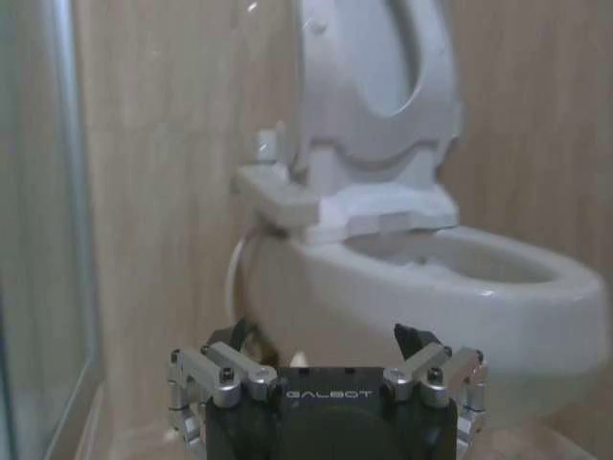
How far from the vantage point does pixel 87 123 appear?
0.65 meters

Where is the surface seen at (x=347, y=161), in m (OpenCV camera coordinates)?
(0.082, -0.107, 0.600)

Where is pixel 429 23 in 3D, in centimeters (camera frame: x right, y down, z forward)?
(26.5, -33.7, 64.9)

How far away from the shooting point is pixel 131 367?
2.233ft

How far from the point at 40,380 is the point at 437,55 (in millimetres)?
876

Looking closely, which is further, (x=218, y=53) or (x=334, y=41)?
(x=218, y=53)

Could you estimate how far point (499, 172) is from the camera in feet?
2.78

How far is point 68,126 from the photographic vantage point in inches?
25.13

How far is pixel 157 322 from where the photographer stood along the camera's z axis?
0.70m

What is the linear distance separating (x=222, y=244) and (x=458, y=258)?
0.52 meters

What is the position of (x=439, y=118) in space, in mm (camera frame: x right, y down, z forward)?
(279, -182, 638)

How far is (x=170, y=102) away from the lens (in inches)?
28.26

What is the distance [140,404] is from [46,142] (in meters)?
0.44

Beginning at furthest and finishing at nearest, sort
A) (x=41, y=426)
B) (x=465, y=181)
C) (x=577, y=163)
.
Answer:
1. (x=465, y=181)
2. (x=577, y=163)
3. (x=41, y=426)

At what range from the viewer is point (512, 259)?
0.48 m

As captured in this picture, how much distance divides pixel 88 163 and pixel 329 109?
509mm

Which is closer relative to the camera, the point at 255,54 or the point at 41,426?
the point at 41,426

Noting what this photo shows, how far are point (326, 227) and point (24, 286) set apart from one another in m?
0.53

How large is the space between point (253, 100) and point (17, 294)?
0.56 metres

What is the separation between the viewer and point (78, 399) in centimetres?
63.9

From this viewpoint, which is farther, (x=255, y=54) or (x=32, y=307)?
(x=255, y=54)

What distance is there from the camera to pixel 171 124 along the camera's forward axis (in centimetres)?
71.8

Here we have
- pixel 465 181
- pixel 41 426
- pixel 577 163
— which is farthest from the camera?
pixel 465 181
